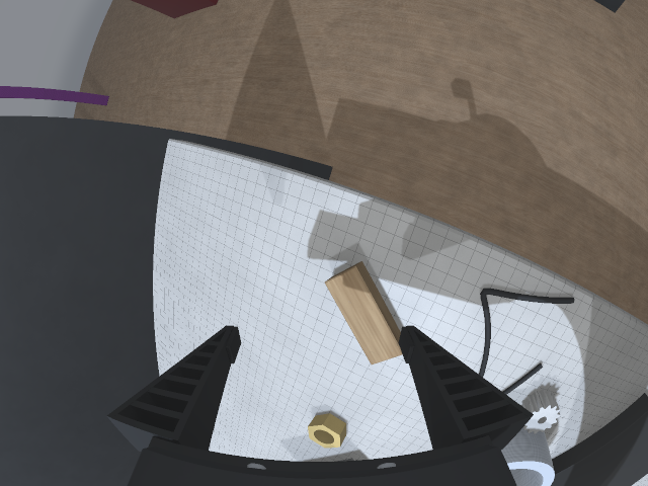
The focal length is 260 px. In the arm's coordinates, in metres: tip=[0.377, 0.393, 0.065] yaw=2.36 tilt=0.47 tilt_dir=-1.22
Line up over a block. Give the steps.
Block: pixel (366, 313)
Spot straight below the gripper: (350, 303)
Offset right in the image ≈ 0.011 m
Offset up in the image ≈ -0.005 m
Image right, in the arm's axes = (cos(yaw), sin(yaw)) = (cos(2.36), sin(2.36)) = (-0.710, 0.704)
Image up, in the arm's axes = (-sin(yaw), cos(yaw)) = (-0.704, -0.710)
Move = offset right · image right + offset up · image up = 0.011 · (-0.710, 0.704) + (-0.005) · (-0.704, -0.710) = (-0.004, 0.011) m
New position = tip + move = (0.377, 0.393) + (-0.004, 0.011) = (0.373, 0.404) m
Distance to move = √((-0.004)² + 0.011²) = 0.012 m
Lined up to begin with (within 0.02 m)? 0.012 < 0.02, so yes
